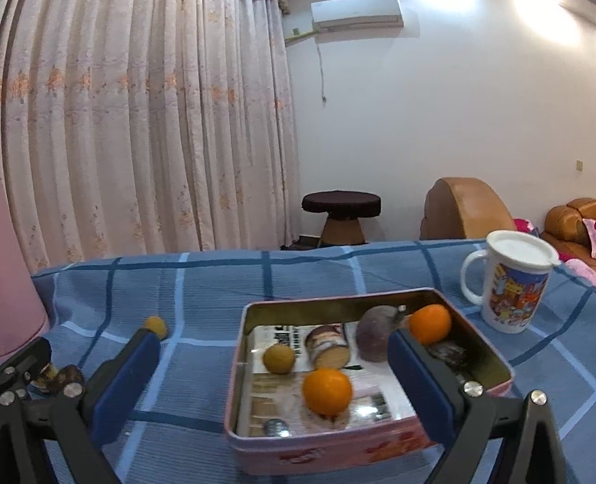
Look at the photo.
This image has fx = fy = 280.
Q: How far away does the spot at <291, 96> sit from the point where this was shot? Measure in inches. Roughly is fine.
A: 93 inches
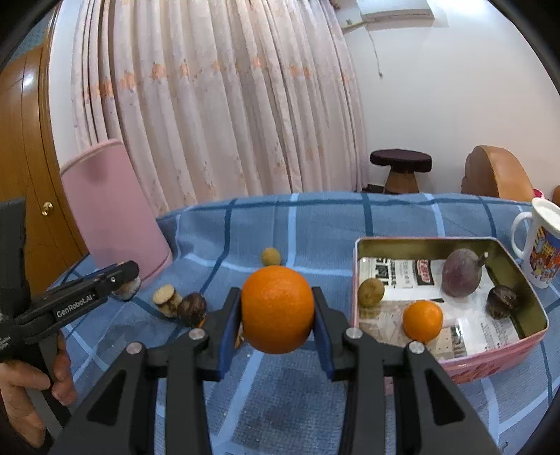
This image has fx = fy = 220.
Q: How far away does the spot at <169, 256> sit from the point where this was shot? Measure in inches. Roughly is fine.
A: 13 inches
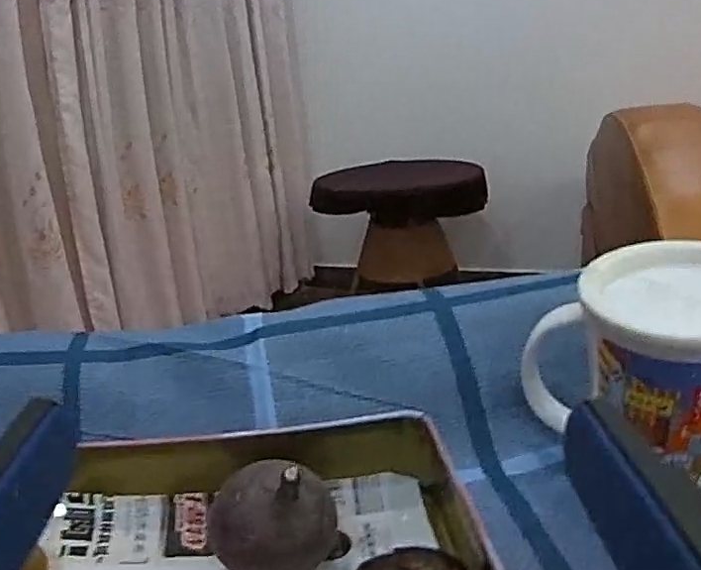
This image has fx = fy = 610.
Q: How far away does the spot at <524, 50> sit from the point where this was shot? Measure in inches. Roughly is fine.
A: 86 inches
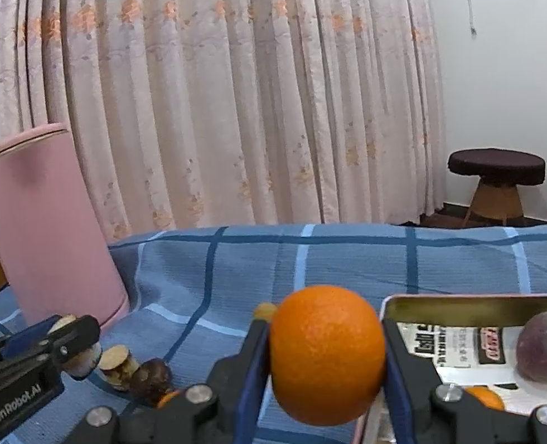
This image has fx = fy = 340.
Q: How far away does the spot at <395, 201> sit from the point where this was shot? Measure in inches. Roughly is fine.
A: 80 inches
